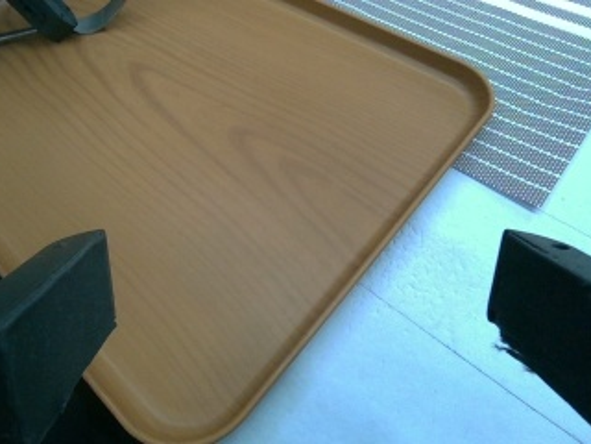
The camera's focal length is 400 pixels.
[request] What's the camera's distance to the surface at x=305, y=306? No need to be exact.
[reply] About 19 cm
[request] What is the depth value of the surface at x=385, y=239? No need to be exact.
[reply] About 20 cm
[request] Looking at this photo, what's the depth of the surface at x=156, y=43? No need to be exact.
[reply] About 28 cm
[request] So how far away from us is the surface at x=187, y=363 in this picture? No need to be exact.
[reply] About 17 cm
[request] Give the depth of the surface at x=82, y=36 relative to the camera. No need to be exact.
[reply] About 29 cm
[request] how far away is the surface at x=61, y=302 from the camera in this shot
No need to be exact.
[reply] About 7 cm
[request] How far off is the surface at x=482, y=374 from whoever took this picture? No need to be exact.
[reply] About 18 cm
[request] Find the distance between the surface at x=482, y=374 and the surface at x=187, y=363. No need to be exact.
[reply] About 13 cm
